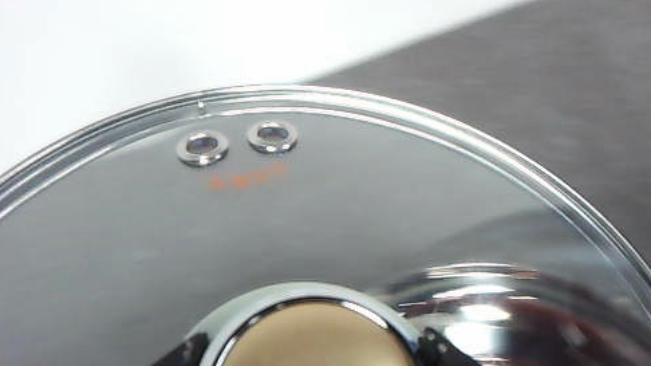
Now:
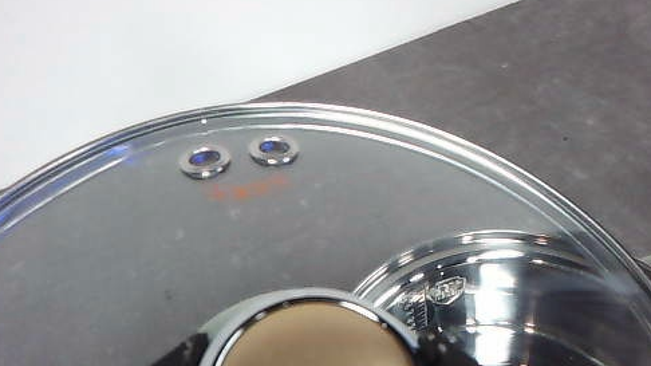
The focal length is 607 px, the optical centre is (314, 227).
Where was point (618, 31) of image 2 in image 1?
[587, 49]
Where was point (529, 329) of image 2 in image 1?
out of view
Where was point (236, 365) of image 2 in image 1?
moved
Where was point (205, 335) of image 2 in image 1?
on the gripper
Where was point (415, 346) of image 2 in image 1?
on the gripper
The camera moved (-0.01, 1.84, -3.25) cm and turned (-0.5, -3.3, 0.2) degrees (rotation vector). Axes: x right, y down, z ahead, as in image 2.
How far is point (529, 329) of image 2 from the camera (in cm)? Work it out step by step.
In image 1: out of view, so can't triangulate
Depth by eye: about 18.5 cm
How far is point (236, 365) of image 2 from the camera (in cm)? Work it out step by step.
In image 1: it moved, so can't triangulate
Depth by eye: about 11.0 cm
